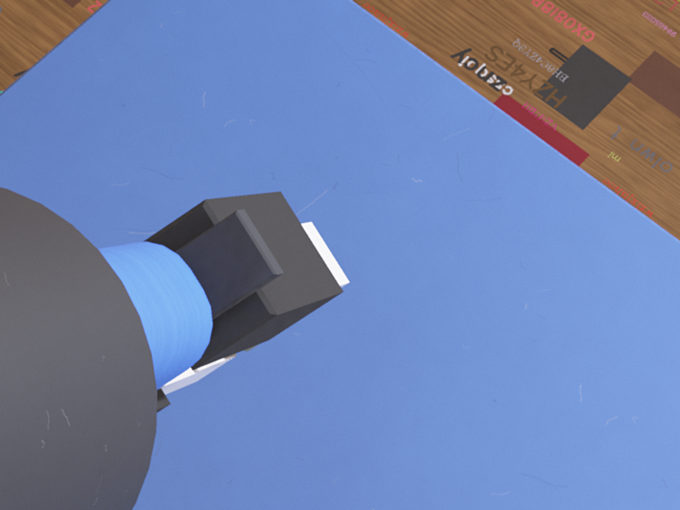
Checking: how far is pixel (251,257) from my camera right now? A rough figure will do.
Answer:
365 mm
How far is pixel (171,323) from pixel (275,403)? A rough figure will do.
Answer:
286 mm
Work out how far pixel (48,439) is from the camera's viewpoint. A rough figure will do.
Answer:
258 mm
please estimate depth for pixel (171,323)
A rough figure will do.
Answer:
339 mm
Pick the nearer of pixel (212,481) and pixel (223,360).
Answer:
pixel (223,360)
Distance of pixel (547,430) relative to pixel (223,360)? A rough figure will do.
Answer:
173 mm
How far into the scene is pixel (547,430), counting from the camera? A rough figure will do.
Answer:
619 mm
